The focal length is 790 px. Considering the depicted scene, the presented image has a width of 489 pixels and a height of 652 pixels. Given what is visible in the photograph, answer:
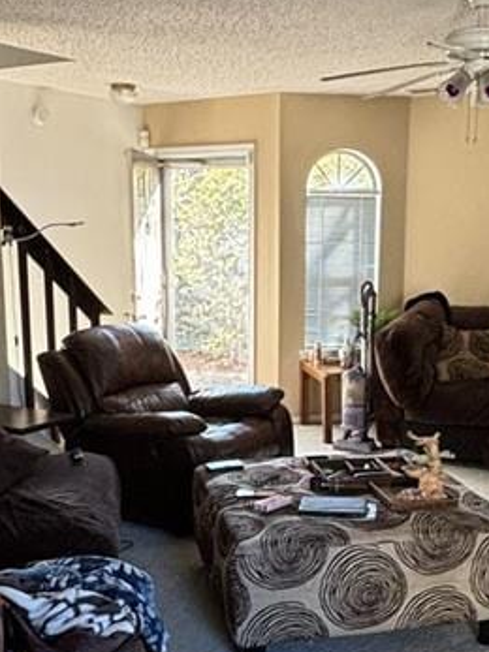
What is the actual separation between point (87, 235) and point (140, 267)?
27.6 inches

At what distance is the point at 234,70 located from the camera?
497 centimetres

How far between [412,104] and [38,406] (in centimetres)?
364

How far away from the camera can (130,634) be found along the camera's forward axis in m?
1.95

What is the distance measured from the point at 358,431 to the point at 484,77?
2866 millimetres

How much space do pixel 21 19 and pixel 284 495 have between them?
7.90 feet

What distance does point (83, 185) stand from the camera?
6.02 meters

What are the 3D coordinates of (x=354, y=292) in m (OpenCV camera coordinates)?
(0.87, -0.25, 6.25)

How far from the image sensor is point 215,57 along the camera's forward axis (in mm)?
4541

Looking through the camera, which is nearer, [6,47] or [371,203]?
[6,47]

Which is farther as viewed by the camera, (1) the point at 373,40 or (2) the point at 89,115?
(2) the point at 89,115

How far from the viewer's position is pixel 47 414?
407 cm

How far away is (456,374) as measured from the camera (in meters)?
5.18

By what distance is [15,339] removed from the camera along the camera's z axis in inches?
215

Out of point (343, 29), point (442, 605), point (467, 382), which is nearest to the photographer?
point (442, 605)

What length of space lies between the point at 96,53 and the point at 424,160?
2.77 m

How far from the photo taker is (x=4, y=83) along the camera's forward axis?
5283 mm

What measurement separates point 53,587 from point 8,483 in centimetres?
111

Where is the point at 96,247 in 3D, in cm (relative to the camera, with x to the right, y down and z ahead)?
(-112, -58, 617)

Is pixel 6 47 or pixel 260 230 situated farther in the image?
pixel 260 230

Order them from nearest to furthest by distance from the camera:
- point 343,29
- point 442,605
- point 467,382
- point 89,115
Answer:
1. point 442,605
2. point 343,29
3. point 467,382
4. point 89,115

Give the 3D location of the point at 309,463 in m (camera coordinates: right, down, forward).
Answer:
(0.28, 0.60, 3.37)

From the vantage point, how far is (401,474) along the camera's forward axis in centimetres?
322
